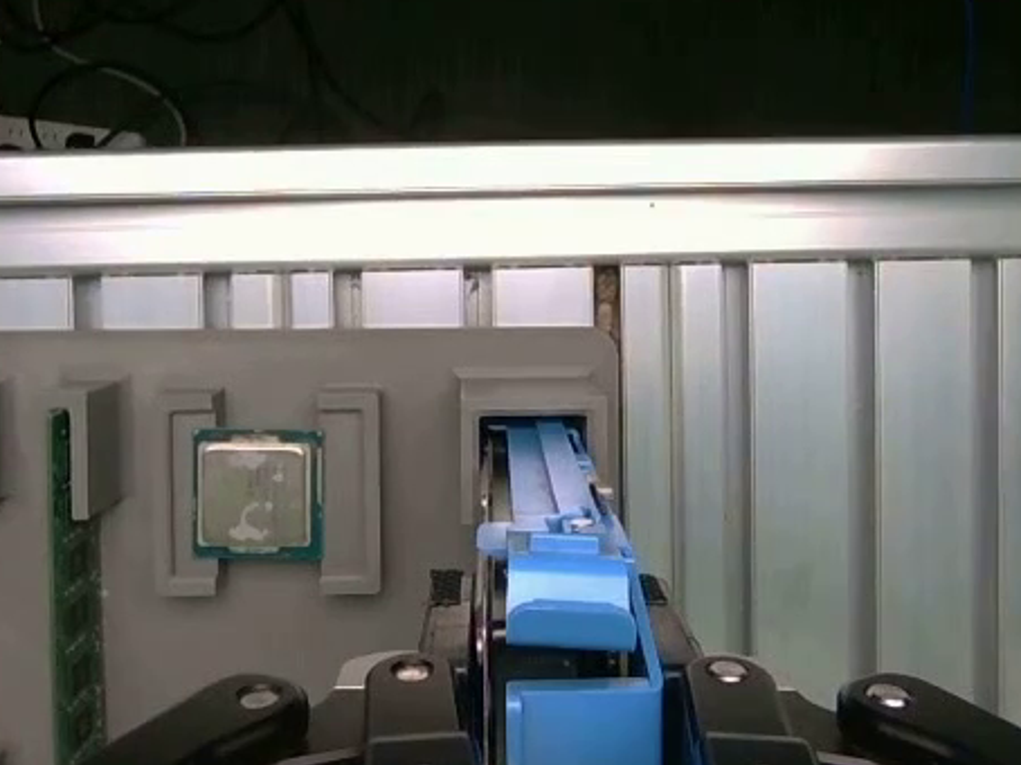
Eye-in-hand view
Is the breadth of the processor chip at pixel x=259, y=478 smaller than 15 mm? Answer yes or no.
no
So how far away from us is the processor chip at pixel x=259, y=478 in this picture? Roughly is fine.
253 mm or so.
